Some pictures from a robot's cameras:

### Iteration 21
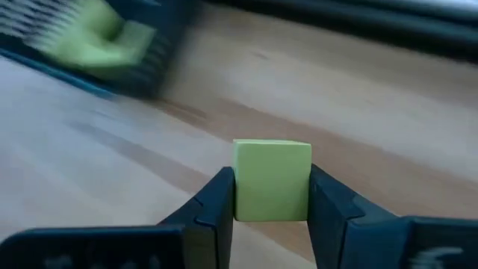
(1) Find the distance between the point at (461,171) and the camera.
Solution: The point at (461,171) sits about 5.1 in away.
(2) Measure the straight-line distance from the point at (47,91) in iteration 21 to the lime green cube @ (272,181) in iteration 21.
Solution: Approximately 9.4 in.
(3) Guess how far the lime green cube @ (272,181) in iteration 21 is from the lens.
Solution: Looks like 3.7 in.

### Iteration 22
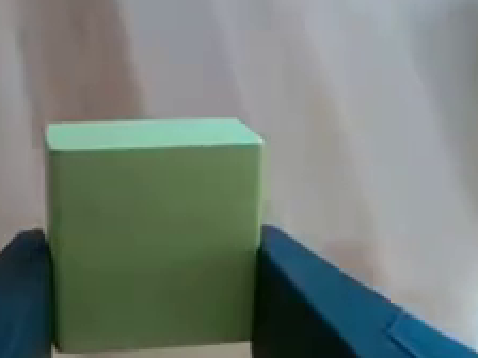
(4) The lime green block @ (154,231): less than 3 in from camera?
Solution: no
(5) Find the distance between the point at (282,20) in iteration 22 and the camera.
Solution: 12.3 in or so.

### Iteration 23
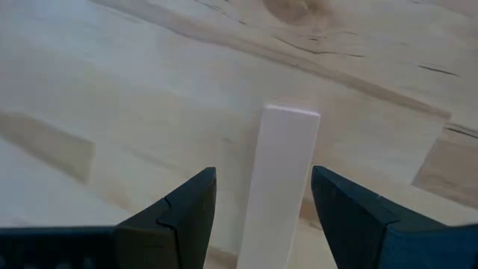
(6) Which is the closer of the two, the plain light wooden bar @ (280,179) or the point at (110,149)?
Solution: Going with the plain light wooden bar @ (280,179).
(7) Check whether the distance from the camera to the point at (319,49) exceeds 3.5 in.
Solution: yes
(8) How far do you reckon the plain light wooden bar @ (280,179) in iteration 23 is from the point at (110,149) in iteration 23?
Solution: It comes to 4.6 in.
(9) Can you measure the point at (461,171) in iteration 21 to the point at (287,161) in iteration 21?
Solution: Best guess: 4.2 in.
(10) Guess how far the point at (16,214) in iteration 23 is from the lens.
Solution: Its depth is about 7.4 in.
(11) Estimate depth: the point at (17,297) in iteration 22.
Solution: Somewhere near 3.1 in.
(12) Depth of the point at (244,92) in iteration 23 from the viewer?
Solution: I'd say 5.6 in.
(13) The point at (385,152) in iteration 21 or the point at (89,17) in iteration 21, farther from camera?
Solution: The point at (89,17) in iteration 21 is the more distant one.
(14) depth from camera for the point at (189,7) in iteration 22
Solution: I'd say 11.4 in.
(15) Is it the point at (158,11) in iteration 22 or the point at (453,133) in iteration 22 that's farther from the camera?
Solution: It's the point at (453,133) in iteration 22.
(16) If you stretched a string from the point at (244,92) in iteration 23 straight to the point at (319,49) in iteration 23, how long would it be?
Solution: About 1.9 in, straight-line.
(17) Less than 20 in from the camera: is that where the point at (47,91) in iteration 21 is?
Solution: yes
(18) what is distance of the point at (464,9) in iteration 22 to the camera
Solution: The point at (464,9) in iteration 22 sits about 14.5 in away.
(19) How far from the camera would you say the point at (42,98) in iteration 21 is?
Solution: I'd estimate 8.7 in.
